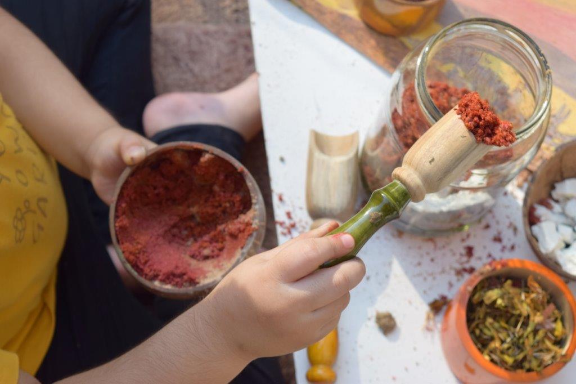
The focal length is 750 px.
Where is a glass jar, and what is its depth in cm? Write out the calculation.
Pixel: (438, 93)
Edge pixels: (400, 228), (511, 25)
Span in the image = √((511 − 400)² + (228 − 25)²) = 231 px
Physical span ≈ 16.0 cm
Distance from the camera = focal length × physical span / span in the image = 750 × 16.0 / 231 = 51.9 cm
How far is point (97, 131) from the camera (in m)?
0.61
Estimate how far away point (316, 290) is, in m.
0.47
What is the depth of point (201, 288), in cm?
51.4
